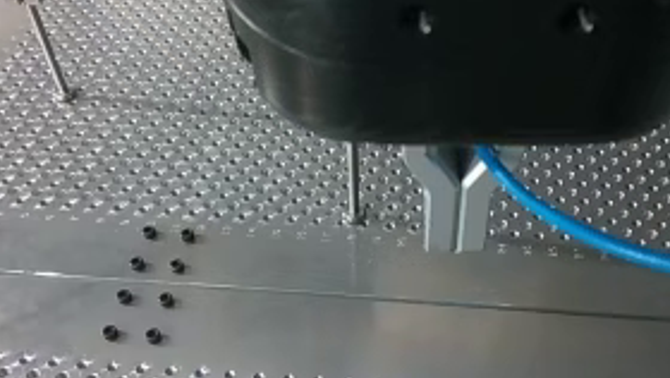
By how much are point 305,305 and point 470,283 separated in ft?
0.41

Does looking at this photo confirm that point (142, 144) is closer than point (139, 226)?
No

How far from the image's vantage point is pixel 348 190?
61.3cm

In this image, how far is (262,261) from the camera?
22.24 inches

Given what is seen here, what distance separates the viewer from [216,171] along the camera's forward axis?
2.076 feet

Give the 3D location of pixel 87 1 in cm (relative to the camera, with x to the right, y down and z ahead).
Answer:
(-26.3, -20.1, 80.8)

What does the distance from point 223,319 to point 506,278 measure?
211 mm

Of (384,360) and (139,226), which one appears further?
(139,226)

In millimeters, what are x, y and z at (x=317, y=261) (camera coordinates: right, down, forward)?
(-14, 56, 563)

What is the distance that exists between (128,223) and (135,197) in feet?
0.09

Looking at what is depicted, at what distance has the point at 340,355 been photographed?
0.51 metres

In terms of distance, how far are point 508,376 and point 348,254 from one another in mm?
153

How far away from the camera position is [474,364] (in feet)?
1.63

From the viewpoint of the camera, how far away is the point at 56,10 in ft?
2.61

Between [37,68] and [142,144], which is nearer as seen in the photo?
[142,144]

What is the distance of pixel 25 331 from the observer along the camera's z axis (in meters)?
0.53

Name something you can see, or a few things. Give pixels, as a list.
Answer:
- blue cable (625,250)

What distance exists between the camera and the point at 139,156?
0.65 m
